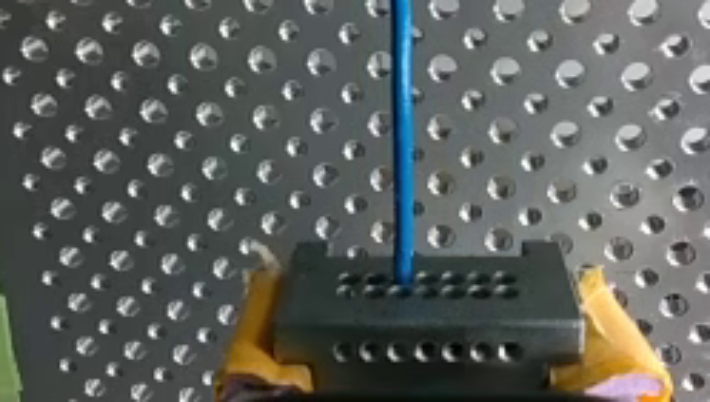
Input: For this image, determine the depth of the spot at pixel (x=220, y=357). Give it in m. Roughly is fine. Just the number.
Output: 0.34
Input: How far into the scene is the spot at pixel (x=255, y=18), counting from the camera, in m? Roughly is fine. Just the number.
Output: 0.28
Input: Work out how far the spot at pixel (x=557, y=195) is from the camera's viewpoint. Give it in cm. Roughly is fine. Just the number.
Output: 28
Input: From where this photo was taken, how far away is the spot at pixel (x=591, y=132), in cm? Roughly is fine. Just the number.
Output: 27
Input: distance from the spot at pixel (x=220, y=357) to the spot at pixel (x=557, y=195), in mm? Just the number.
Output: 146
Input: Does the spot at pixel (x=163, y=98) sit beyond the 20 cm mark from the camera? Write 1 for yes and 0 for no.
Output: 1
